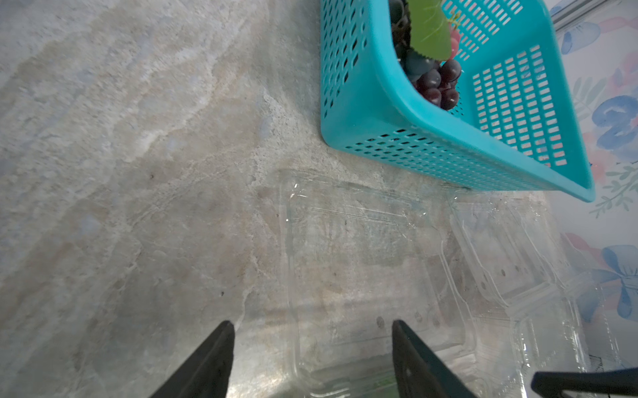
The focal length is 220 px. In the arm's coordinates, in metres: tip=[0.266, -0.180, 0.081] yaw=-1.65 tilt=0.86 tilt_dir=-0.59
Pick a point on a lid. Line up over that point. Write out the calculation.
Lid: pixel (362, 241)
Where the gripper would land: (264, 304)
Offset right in the image ≈ 0.090 m
Offset up in the image ≈ 0.044 m
Image right, in the arm's axes = (cos(yaw), sin(yaw)) = (cos(-1.65), sin(-1.65)) = (-0.079, -0.997)
Image up, in the arm's axes = (-sin(yaw), cos(yaw)) = (0.997, -0.079)
Move = offset right × image right + offset up × image up = 0.090 × (-0.079, -0.997) + 0.044 × (0.997, -0.079) = (0.037, -0.093) m
Goal = tip + move = (0.266, -0.180) + (0.037, -0.093) = (0.303, -0.273) m
Length of the move = √(0.037² + (-0.093)²) = 0.100 m
Lined up to begin with (within 0.02 m)? 0.100 ≥ 0.02, so no
